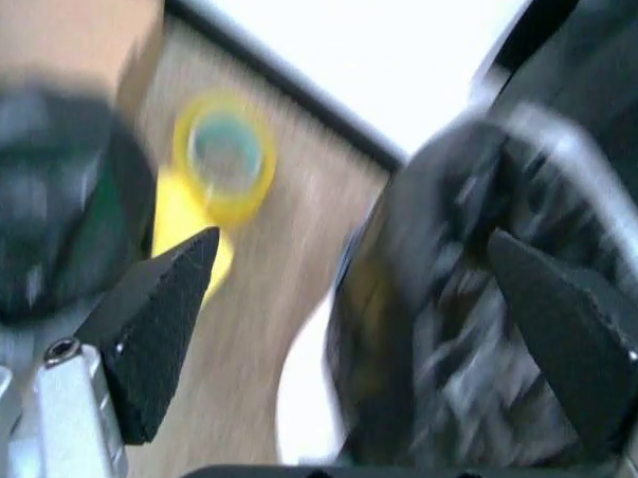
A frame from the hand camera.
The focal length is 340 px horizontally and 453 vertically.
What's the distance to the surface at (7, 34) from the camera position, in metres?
~0.350 m.

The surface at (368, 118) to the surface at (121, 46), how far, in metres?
~0.321 m.

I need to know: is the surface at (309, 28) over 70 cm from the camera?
Nope.

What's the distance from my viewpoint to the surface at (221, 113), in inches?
~17.5 in.

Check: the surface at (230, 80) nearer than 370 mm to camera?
Nope.

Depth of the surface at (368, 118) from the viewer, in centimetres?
~49.9 cm.

